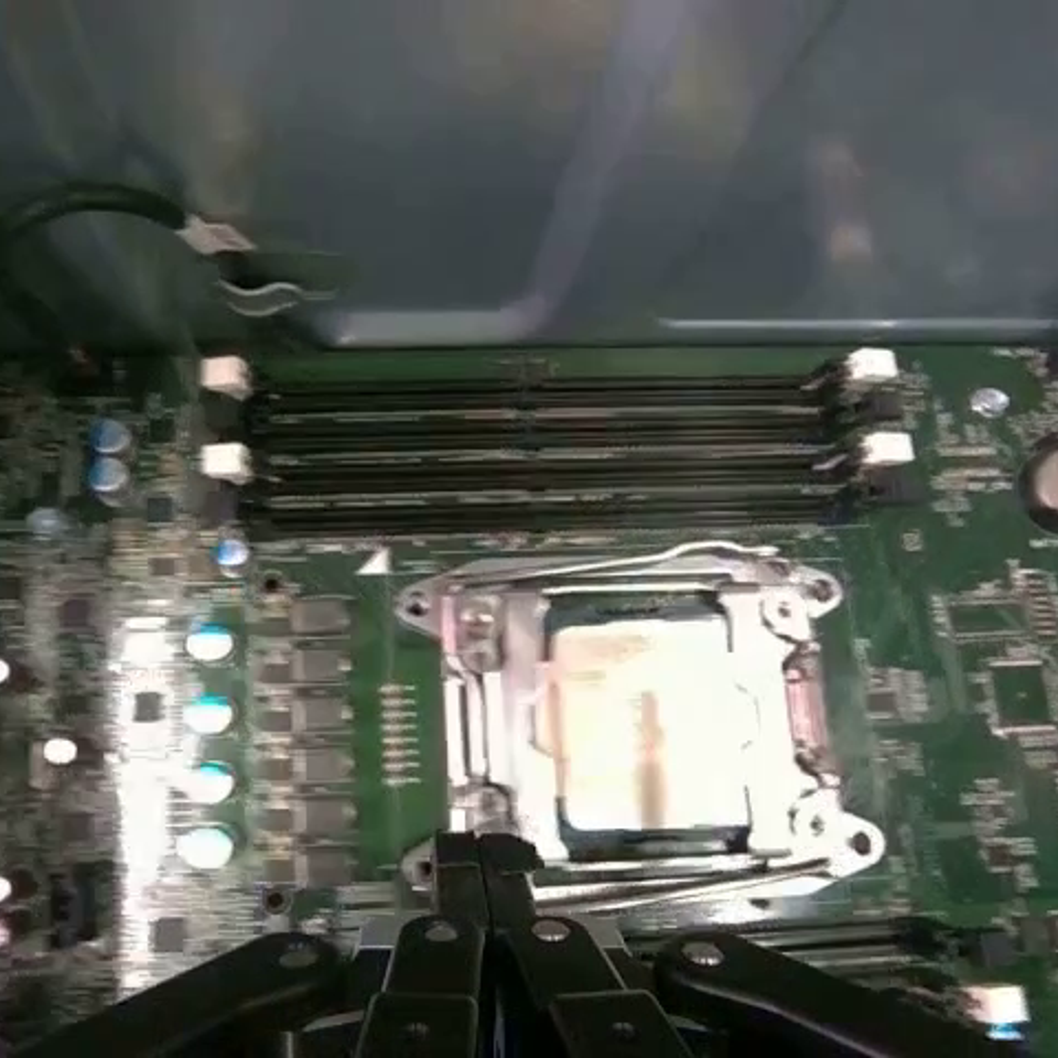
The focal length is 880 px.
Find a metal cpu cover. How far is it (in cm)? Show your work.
Position in the image: (638, 710)
Endpoints: (445, 742), (823, 712)
Apparent span = sqrt((823 - 445)^2 + (742 - 712)^2) = 379 px
True span ≈ 8.3 cm
Distance from the camera = focal length * true span / apparent span = 880 * 8.3 / 379 = 19.3 cm
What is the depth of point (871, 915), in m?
0.187
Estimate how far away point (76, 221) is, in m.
0.158
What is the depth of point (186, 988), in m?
0.097
